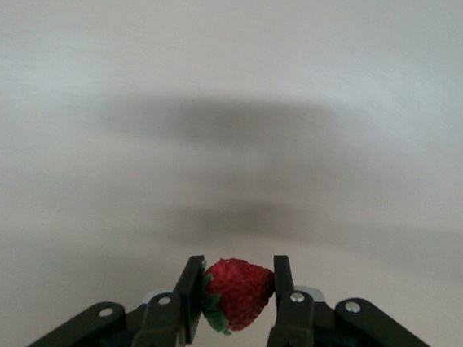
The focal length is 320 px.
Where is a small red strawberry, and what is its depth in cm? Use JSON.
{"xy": [238, 287], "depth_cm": 13.2}
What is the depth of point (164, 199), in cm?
26.1
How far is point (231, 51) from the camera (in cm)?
23.4
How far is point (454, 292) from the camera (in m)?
0.238
